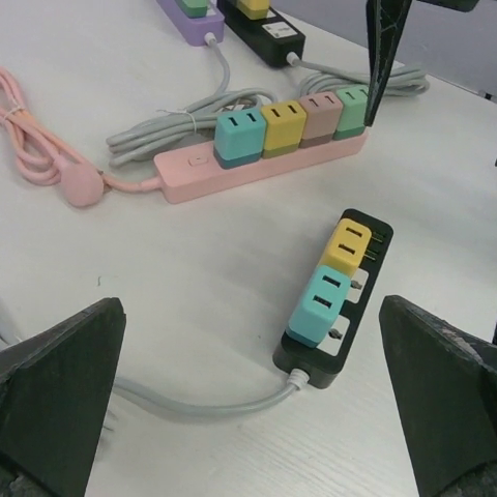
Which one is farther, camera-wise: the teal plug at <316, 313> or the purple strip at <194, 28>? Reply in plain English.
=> The farther one is the purple strip.
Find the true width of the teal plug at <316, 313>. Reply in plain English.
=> Roughly 26mm.
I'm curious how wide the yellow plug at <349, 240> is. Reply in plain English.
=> That'd be about 27mm.
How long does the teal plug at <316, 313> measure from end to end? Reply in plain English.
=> I'd guess 56mm.
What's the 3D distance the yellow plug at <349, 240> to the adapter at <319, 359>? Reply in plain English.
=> About 88mm, straight-line.
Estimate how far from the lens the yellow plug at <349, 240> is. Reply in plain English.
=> 325mm or so.
